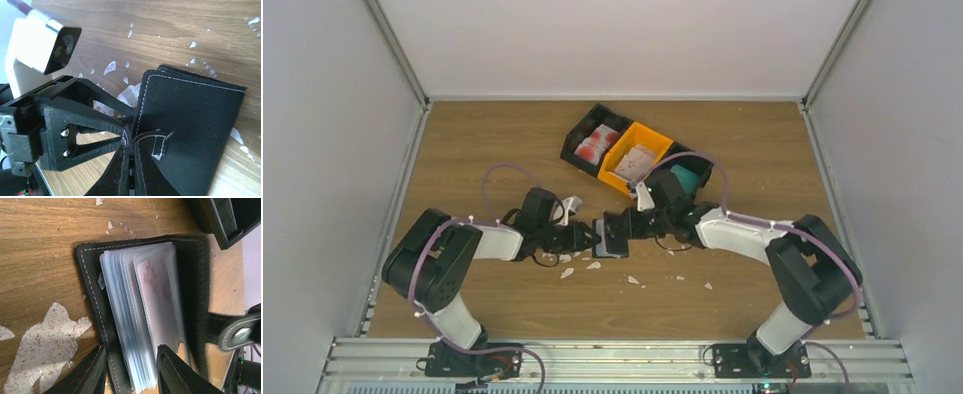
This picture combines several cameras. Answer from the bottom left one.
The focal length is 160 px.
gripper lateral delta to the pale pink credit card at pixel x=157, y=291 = right 0.6in
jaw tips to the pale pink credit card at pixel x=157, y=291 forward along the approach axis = 0.8in
